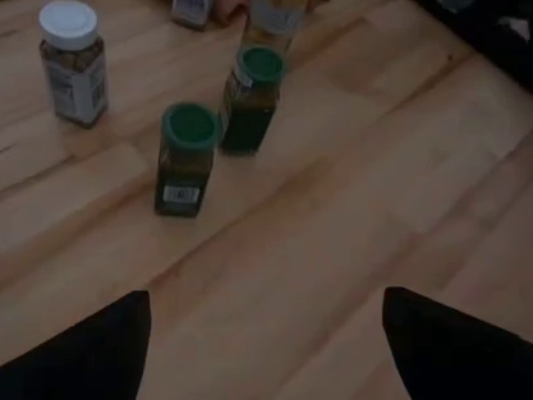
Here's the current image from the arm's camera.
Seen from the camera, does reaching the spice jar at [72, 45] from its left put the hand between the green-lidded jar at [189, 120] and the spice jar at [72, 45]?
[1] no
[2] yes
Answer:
[1] no
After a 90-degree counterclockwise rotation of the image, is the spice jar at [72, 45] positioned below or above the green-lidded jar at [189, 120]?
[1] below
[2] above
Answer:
[1] below
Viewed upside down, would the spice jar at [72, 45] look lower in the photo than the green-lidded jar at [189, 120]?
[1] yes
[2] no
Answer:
[1] yes
